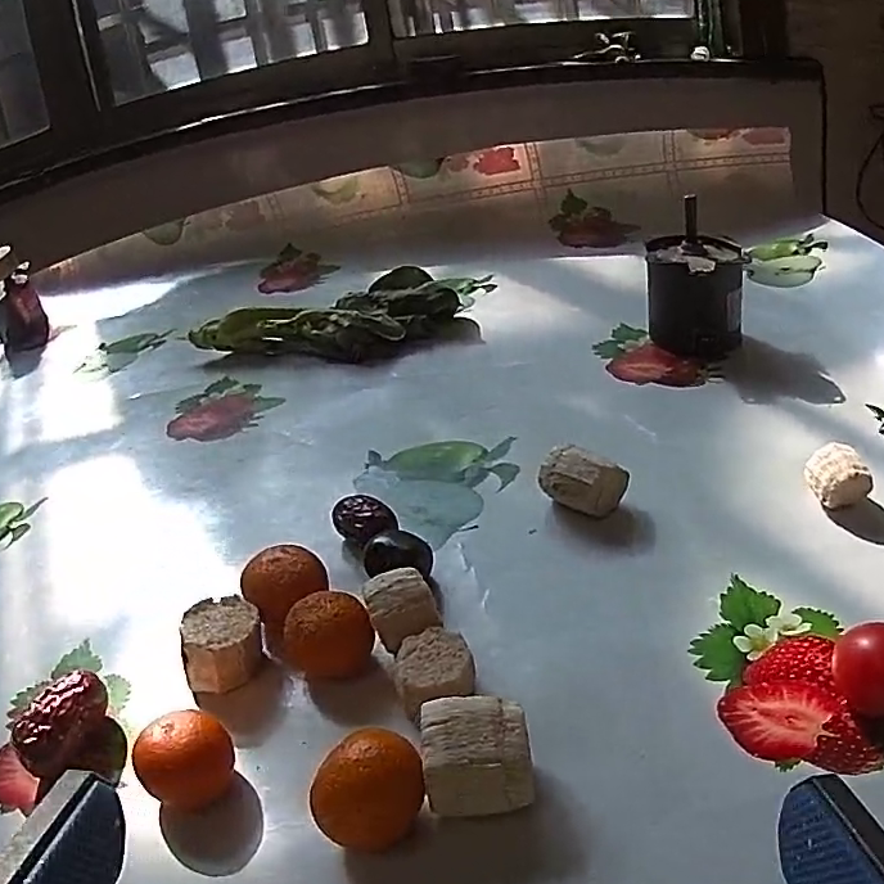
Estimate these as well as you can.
**Question:** A list of the two items meant to run from right to left was accidentally written left to right. Which item heads that mistaken list, the orange located at (368, 789) or the beige cylindrical chunk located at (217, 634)?
**Answer:** The beige cylindrical chunk.

**Question:** Reading the photo as a north-up map, which of the beige cylindrical chunk or the orange located at (368, 789) would you reach first when walking in from its northern edge?
**Answer:** The beige cylindrical chunk.

**Question:** Which of the orange located at (368, 789) or the shiny red tomato located at (882, 662) would a right-to-left scan of the image pass over second?
**Answer:** The orange.

**Question:** Suppose the shiny red tomato located at (882, 662) is to be moved into the beige cylindrical chunk's column of the photo. Is the needed shift toward the right?
**Answer:** No.

